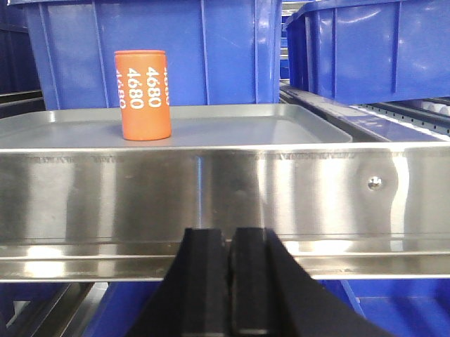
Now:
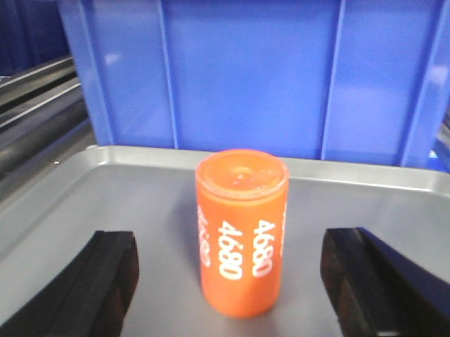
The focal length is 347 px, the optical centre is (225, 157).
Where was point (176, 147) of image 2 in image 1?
[107, 107]
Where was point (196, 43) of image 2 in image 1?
[118, 31]
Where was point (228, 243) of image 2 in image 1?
[133, 83]
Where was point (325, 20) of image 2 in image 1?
[195, 13]
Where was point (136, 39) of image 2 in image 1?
[78, 30]
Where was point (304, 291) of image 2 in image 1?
[186, 135]
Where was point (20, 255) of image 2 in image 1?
out of view
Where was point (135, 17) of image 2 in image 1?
[77, 16]
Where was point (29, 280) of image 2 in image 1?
[5, 143]
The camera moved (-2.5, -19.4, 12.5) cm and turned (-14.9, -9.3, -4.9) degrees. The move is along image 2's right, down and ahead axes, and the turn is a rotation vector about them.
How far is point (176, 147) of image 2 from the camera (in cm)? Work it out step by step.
In image 1: (107, 107)
Lens distortion: small
Corrected for the turn = (107, 107) rotated by (14.9, 9.3, 4.9) degrees = (169, 5)
Shift in y = 5 - 147 = -142 px
Pixels from centre = 5 - 157 = -152 px
Depth = (focal length * move down - pixels from centre * move ahead) / shift = (347 * (-19.4) - (-152) * 12.5) / (-142) = (-6731.8 - (-1900)) / (-142) = -4831.8 / (-142) = 34.0 cm
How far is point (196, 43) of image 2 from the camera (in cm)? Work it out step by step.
In image 1: (118, 31)
Lens distortion: small
Corrected for the turn = (118, 31) rotated by (14.9, 9.3, 4.9) degrees = (183, -85)
Shift in y = -85 - 43 = -128 px
Pixels from centre = -85 - 157 = -242 px
Depth = (focal length * move down - pixels from centre * move ahead) / shift = (347 * (-19.4) - (-242) * 12.5) / (-128) = (-6731.8 - (-3025)) / (-128) = -3706.8 / (-128) = 29.0 cm
